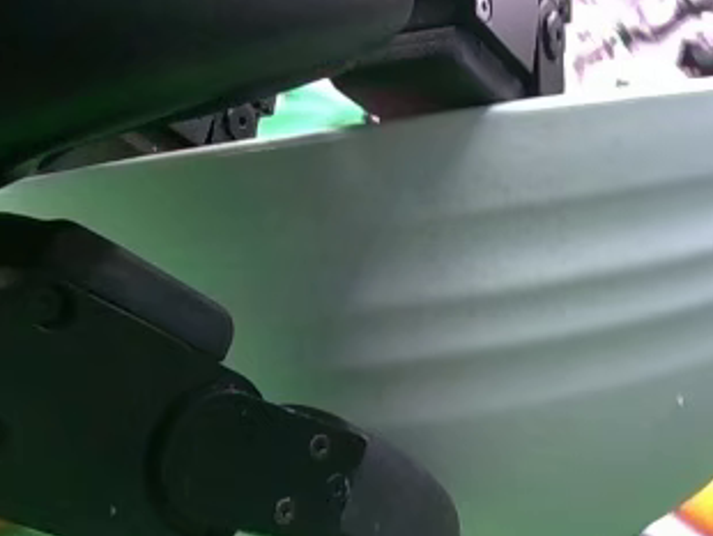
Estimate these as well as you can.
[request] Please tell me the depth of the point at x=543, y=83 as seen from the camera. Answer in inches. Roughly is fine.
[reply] 6in
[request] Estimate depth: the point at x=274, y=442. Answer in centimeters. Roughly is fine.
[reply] 12cm
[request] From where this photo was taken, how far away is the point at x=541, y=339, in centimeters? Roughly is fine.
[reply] 15cm
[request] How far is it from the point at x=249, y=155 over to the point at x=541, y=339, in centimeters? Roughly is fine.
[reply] 6cm
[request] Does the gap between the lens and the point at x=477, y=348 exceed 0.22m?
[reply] no
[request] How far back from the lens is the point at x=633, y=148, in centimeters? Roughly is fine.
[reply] 14cm
